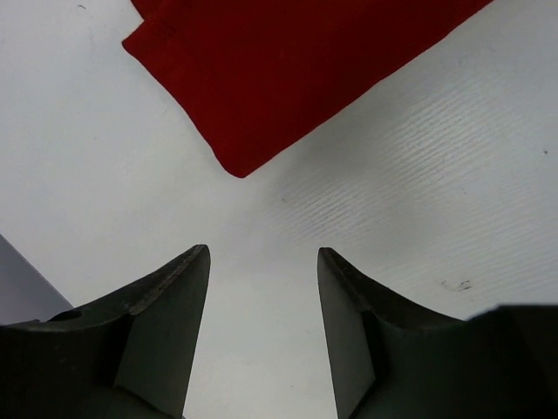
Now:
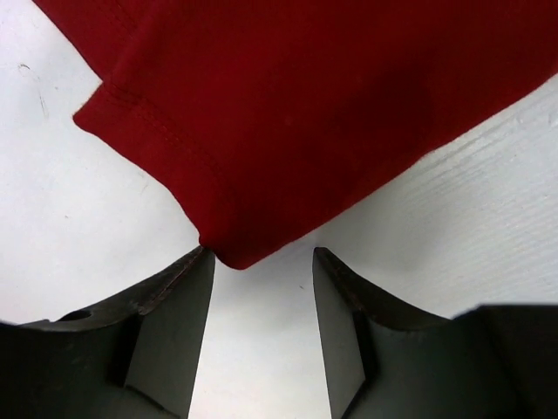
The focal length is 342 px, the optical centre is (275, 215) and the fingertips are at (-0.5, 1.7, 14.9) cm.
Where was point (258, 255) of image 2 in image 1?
[257, 162]
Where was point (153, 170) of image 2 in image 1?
[177, 94]
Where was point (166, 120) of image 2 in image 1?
[192, 52]
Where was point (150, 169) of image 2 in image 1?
[175, 93]
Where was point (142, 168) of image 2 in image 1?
[168, 90]
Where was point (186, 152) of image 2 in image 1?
[203, 78]
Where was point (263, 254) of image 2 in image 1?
[261, 162]
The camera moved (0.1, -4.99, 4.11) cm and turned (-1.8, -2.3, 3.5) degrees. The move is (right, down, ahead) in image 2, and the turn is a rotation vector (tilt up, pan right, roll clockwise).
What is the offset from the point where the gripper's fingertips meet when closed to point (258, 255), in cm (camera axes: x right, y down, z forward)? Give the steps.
Match in image 1: (257, 162)
Lens distortion: small
With the camera's turn undone = (257, 162) rotated by (1.8, 2.3, -3.5) degrees = (267, 152)
Disparity in y = 152 − 255 = -103 px
Pixels from centre = 152 − 215 = -63 px
Depth = (focal length × move down − pixels from centre × move ahead) / disparity = (342 × (-4.99) − (-63) × 4.11) / (-103) = (-1706.58 − (-258.93)) / (-103) = -1447.65 / (-103) = 14.1 cm
Right of the camera = (x − centre x) × depth / focal length = (258 − 275) × 14.1 / 342 = -0.7 cm
Down from the camera = (y − centre y) × depth / focal length = (255 − 215) × 14.1 / 342 = 1.6 cm
From the fingertips = (right, down, depth) − fingertips = (-0.7, 1.6, 14.1) − (-0.5, 1.7, 14.9) = (-0.2, -0.1, -0.8) cm
Between the fingers? yes
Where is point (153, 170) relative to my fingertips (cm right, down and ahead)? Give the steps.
Match in image 1: (177, 94)
Lens distortion: small
With the camera's turn undone = (177, 94) rotated by (1.8, 2.3, -3.5) degrees = (183, 89)
Disparity in y = 89 − 170 = -81 px
Pixels from centre = 89 − 215 = -126 px
Depth = (focal length × move down − pixels from centre × move ahead) / disparity = (342 × (-4.99) − (-126) × 4.11) / (-81) = (-1706.58 − (-517.86)) / (-81) = -1188.72 / (-81) = 14.7 cm
Right of the camera = (x − centre x) × depth / focal length = (153 − 275) × 14.7 / 342 = -5.2 cm
Down from the camera = (y − centre y) × depth / focal length = (170 − 215) × 14.7 / 342 = -1.9 cm
From the fingertips = (right, down, depth) − fingertips = (-5.2, -1.9, 14.7) − (-0.5, 1.7, 14.9) = (-4.7, -3.6, -0.2) cm
Between the fingers? no
